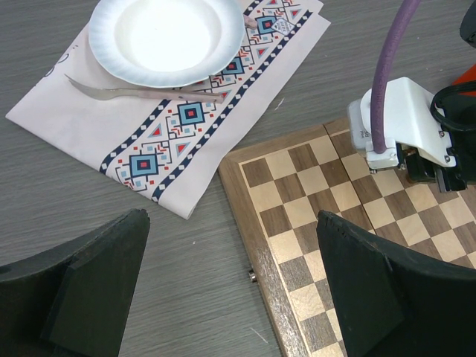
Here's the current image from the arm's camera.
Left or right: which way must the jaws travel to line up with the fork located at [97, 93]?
Left.
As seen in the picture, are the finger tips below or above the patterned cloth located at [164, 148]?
The finger tips appear below the patterned cloth located at [164, 148] in the picture.
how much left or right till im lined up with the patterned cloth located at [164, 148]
0.090 metres to the left, more or less.
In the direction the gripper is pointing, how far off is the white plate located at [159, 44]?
0.331 metres ahead.
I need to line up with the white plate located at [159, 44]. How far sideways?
I'd say 0.106 metres to the left.
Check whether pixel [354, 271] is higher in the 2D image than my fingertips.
No.
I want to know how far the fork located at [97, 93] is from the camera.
0.390 metres, roughly.
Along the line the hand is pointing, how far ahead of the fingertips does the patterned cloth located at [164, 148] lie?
Looks like 0.190 metres.
